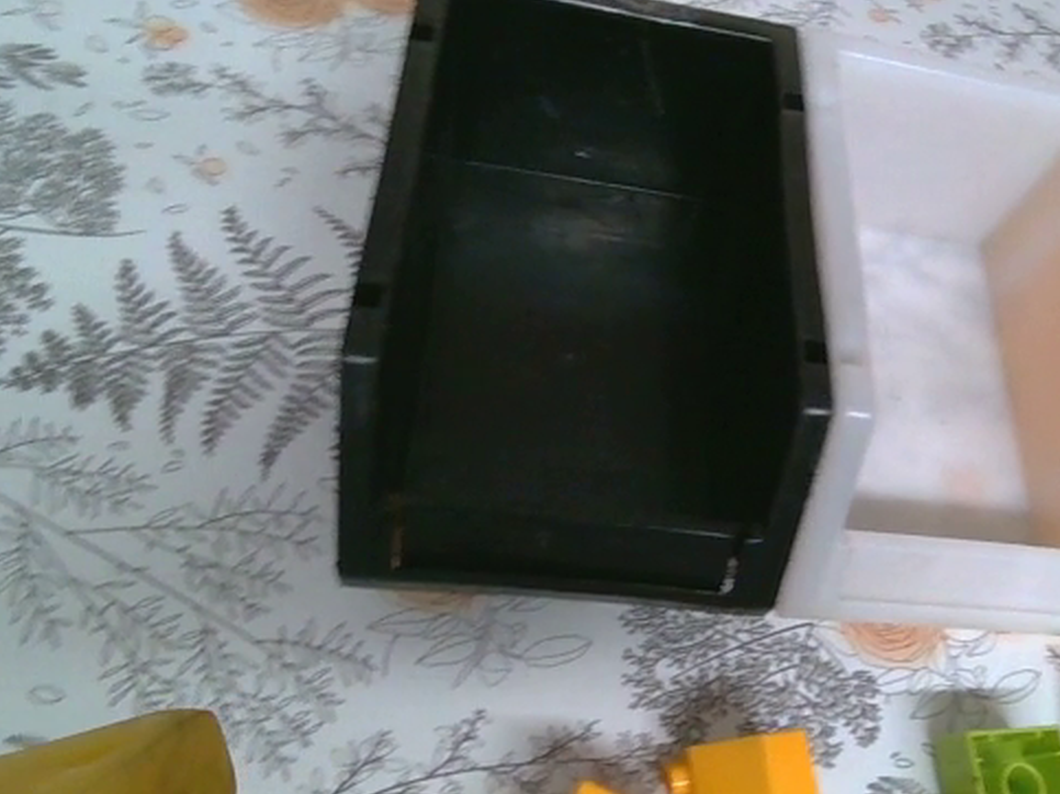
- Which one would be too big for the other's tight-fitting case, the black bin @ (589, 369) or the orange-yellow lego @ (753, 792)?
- the black bin
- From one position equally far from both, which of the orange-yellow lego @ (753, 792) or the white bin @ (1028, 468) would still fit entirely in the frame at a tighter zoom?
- the orange-yellow lego
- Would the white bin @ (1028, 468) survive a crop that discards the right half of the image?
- no
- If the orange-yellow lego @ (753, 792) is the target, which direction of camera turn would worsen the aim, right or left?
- left
